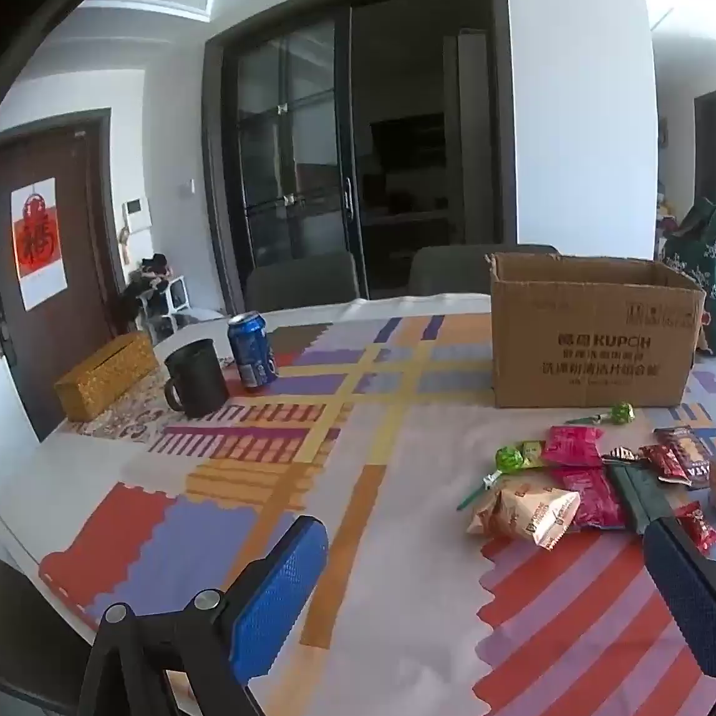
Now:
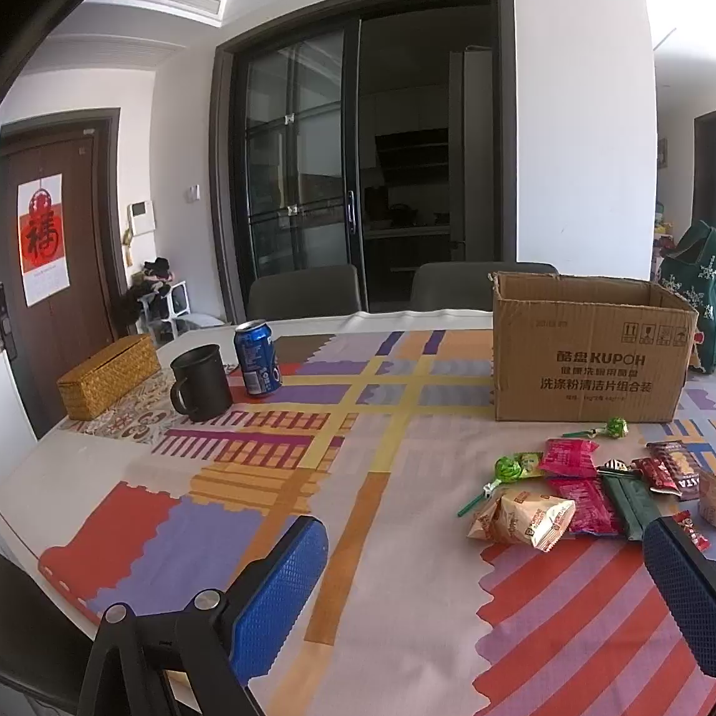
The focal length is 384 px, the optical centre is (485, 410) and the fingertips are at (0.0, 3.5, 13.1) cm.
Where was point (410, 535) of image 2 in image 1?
[407, 531]
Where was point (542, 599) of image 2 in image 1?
[545, 598]
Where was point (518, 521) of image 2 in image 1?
[519, 516]
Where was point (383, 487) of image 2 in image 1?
[380, 480]
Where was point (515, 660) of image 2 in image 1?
[517, 663]
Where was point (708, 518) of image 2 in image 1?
out of view
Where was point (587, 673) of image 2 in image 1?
[593, 676]
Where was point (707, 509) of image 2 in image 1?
out of view
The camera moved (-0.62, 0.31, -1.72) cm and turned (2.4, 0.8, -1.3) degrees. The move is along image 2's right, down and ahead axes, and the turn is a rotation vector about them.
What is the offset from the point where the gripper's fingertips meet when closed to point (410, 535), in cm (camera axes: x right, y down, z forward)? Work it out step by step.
Same point in image 1: (407, 531)
Lens distortion: small
Corrected for the turn = (407, 531) rotated by (-2.4, -0.8, 1.3) degrees = (397, 547)
Shift in x = 397 - 410 = -13 px
Pixels from centre = 397 - 485 = -88 px
Depth = (focal length * move right - pixels from centre * move ahead) / shift = (384 * (-0.62) - (-88) * (-1.72)) / (-13) = (-238.08 - 151.36) / (-13) = -389.44 / (-13) = 30.0 cm
Right of the camera ≈ -6.2 cm
Down from the camera ≈ 10.2 cm
From the fingertips = (right, down, depth) - fingertips = (-6.2, 10.2, 30.0) - (0.0, 3.5, 13.1) = (-6.2, 6.7, 16.9) cm
Between the fingers? no
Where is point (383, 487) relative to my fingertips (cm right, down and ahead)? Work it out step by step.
Same point in image 1: (380, 480)
Lens distortion: too large to triangulate
Depth ≈ 36.1 cm
Right of the camera ≈ -9.9 cm
Down from the camera ≈ 7.5 cm
From the fingertips = (right, down, depth) - fingertips = (-9.9, 7.5, 36.1) - (0.0, 3.5, 13.1) = (-9.9, 4.0, 23.0) cm
Between the fingers? no
